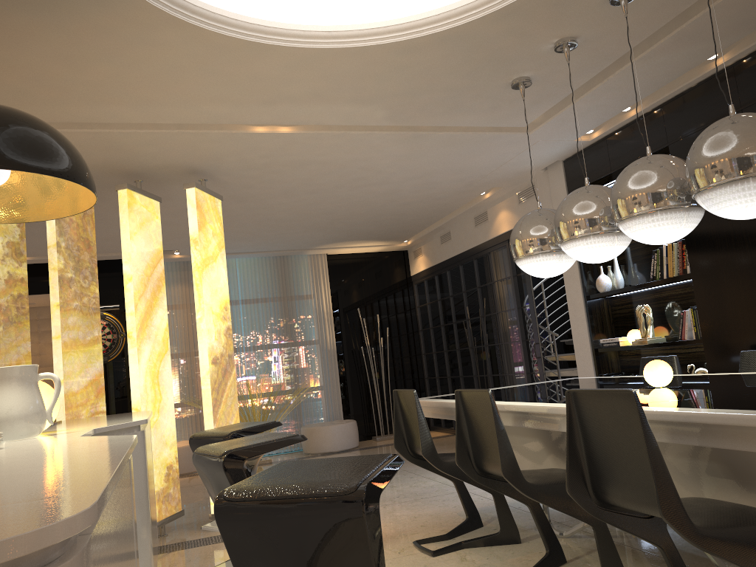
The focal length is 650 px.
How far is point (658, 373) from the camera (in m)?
2.933
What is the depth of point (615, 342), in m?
5.446
